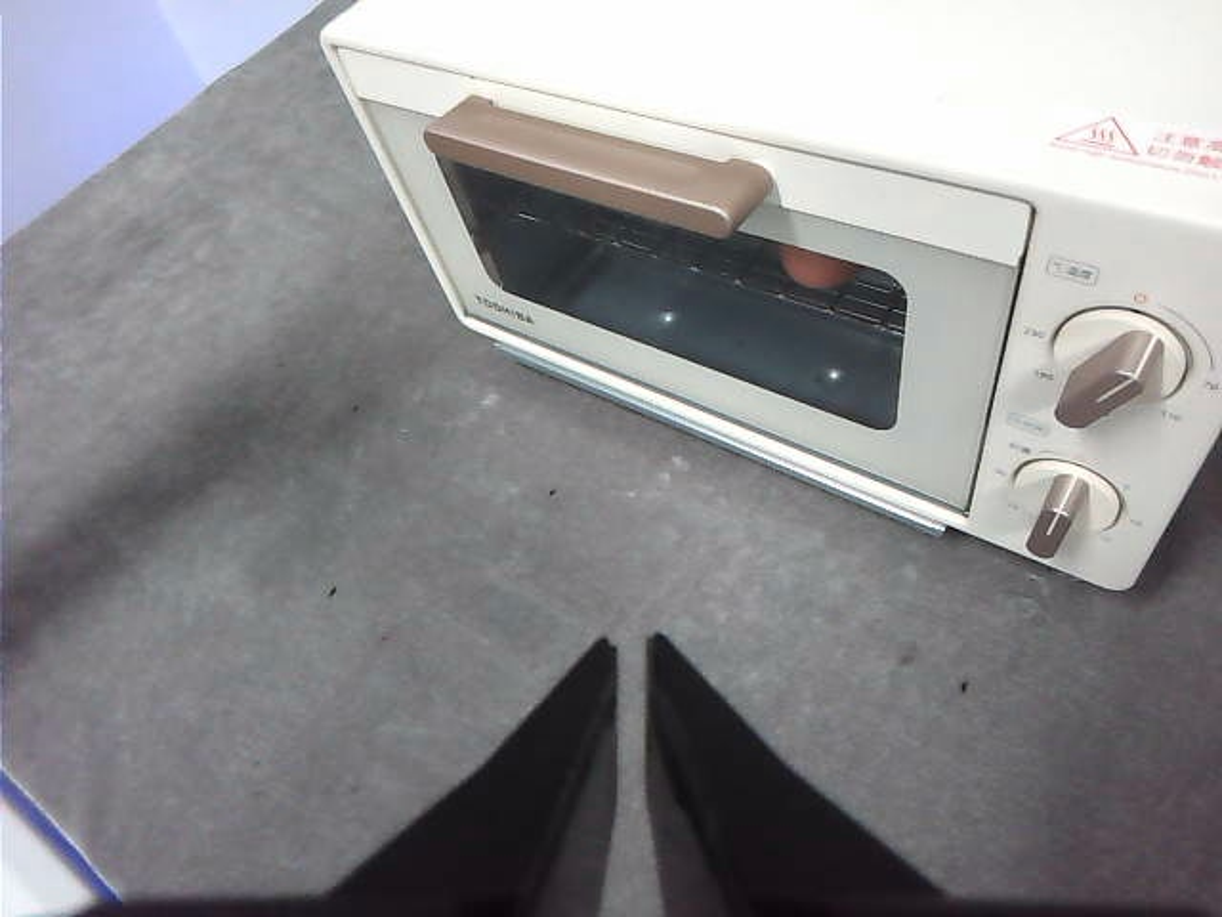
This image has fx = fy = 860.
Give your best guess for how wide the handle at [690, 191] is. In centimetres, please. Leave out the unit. 2.3
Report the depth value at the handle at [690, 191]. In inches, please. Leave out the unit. 11.0
